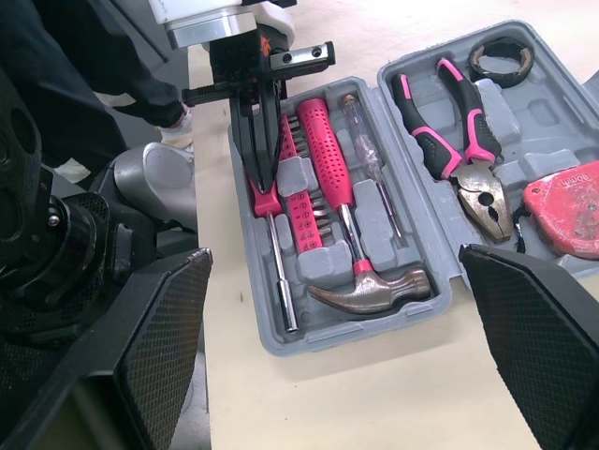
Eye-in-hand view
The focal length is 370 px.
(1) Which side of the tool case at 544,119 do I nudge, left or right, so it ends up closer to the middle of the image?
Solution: Right.
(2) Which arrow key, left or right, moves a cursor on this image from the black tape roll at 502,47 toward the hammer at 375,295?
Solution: Left.
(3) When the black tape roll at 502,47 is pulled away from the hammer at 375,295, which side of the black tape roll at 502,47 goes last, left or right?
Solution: Left.
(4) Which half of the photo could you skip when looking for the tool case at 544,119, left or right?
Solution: Left.
